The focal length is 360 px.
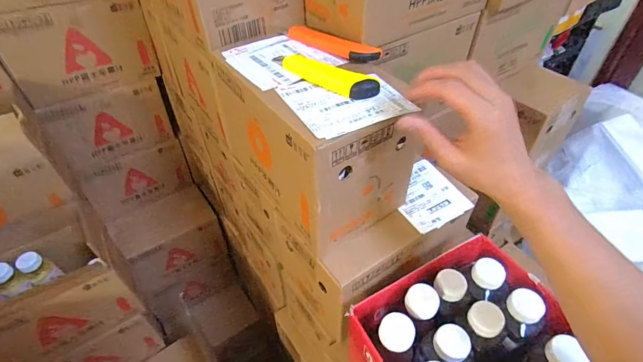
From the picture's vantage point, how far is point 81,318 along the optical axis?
0.72 metres

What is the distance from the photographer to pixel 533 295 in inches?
17.29

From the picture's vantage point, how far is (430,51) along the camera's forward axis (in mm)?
587

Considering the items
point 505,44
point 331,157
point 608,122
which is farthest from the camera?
point 608,122

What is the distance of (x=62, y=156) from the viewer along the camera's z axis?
0.83 meters

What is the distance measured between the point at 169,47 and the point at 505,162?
65.1 cm

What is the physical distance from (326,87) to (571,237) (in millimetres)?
285

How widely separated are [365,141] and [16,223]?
0.74 meters

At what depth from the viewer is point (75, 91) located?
30.25 inches

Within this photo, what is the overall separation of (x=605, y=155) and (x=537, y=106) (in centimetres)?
72.8

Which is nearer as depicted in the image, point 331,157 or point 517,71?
point 331,157

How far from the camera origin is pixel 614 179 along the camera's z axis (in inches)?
48.50

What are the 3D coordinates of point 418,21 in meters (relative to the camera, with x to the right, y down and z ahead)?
(0.141, -0.232, 0.518)

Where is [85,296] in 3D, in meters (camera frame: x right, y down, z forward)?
(-0.457, 0.224, 0.690)

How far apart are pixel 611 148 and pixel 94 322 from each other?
1.61 m

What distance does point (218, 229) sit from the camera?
42.41 inches

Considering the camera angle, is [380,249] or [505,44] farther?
[505,44]

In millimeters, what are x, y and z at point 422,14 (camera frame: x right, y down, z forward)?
(146, -242, 515)

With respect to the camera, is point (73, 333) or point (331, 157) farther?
point (73, 333)

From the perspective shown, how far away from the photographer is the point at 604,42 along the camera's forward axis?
4.953 feet

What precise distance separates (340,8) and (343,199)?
0.879 ft

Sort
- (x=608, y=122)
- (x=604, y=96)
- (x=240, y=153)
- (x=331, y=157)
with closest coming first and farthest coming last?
(x=331, y=157) → (x=240, y=153) → (x=608, y=122) → (x=604, y=96)

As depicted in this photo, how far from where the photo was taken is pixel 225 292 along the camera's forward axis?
1.16m
